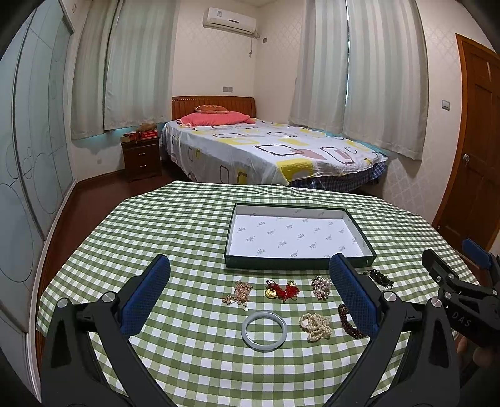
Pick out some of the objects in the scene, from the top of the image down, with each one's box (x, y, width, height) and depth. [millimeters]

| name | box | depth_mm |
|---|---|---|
| bed | [162, 96, 226, 96] | 920 |
| red pillow | [177, 111, 78, 16] | 2074 |
| brown wooden nightstand | [122, 137, 40, 45] | 1950 |
| bed | [37, 182, 439, 225] | 218 |
| white rectangular box | [225, 204, 151, 66] | 456 |
| dark brown bead bracelet | [338, 304, 30, 35] | 224 |
| pale jade bangle | [241, 311, 47, 41] | 267 |
| pearl bead bracelet | [299, 313, 33, 29] | 237 |

